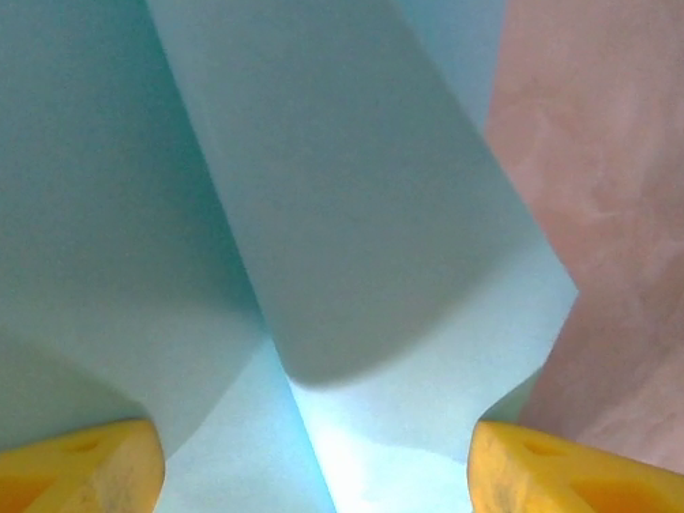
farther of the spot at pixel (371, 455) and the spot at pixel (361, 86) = The spot at pixel (371, 455)
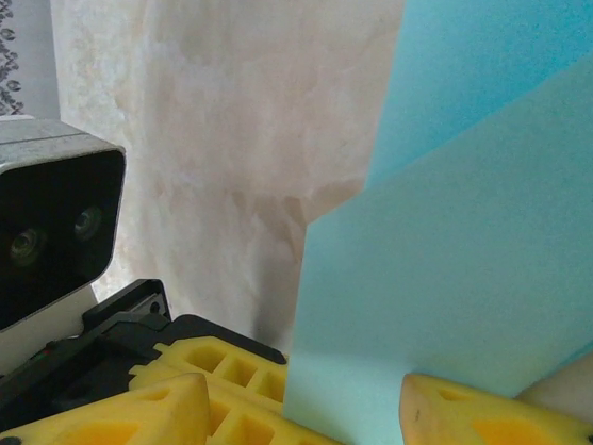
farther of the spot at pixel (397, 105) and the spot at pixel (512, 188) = The spot at pixel (397, 105)
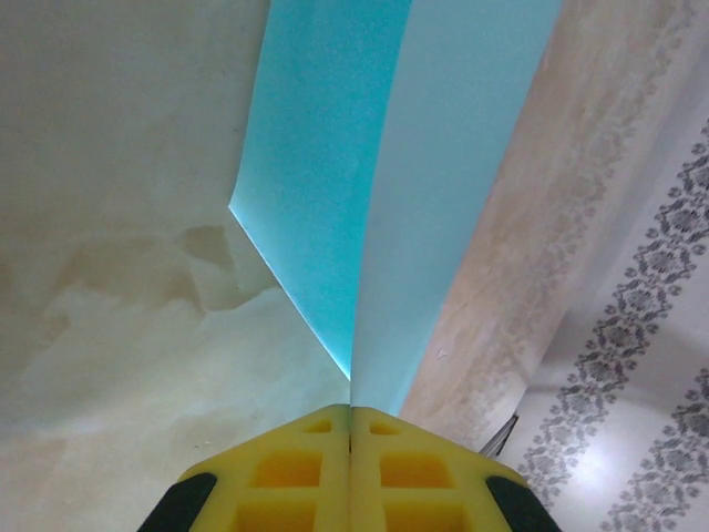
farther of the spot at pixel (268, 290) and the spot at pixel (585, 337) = The spot at pixel (585, 337)
